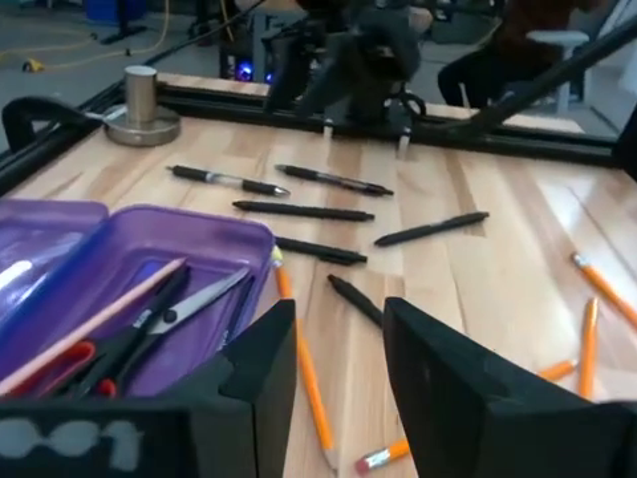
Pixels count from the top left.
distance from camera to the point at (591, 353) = 32cm
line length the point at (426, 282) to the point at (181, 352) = 21cm
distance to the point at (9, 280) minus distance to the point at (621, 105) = -290cm
